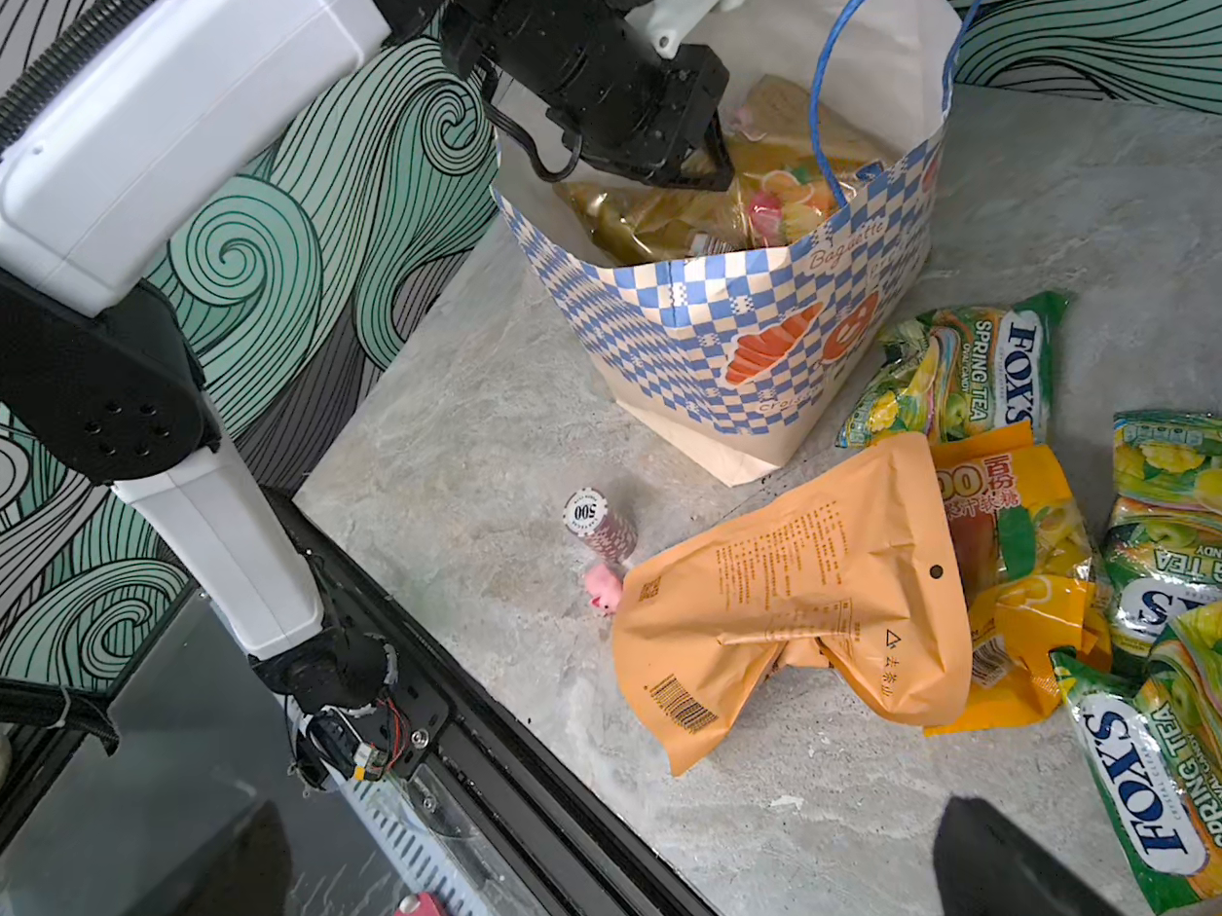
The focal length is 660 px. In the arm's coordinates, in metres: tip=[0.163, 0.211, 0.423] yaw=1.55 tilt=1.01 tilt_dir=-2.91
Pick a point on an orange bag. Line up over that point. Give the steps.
Orange bag: pixel (820, 581)
Spot straight below the gripper: (836, 840)
Error right in the picture ≈ 0.019 m, after correcting for the viewing angle (in raw pixels, the point is left of the landing spot)
Error up in the picture ≈ 0.138 m
Picture right, in the arm's axes = (cos(yaw), sin(yaw)) = (cos(1.55), sin(1.55)) = (0.021, 1.000)
Picture up, in the arm's axes = (-sin(yaw), cos(yaw)) = (-1.000, 0.021)
Move = error right × picture right + error up × picture up = 0.019 × (0.021, 1.000) + 0.138 × (-1.000, 0.021) = (-0.138, 0.022) m
Goal = tip + move = (0.163, 0.211) + (-0.138, 0.022) = (0.025, 0.233) m
Length of the move = √((-0.138)² + 0.022²) = 0.140 m
Already lined up (within 0.02 m)? 0.140 ≥ 0.02, so no
